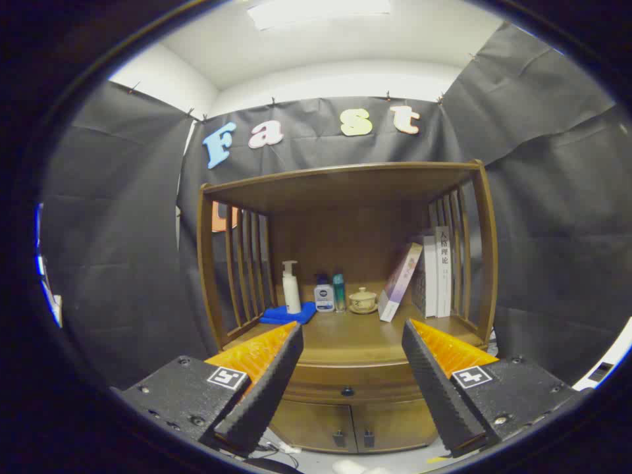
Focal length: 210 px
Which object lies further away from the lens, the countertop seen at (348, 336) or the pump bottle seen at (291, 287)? the pump bottle
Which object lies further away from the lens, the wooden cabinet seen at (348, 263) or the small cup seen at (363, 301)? the wooden cabinet
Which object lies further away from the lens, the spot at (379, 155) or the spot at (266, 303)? the spot at (379, 155)
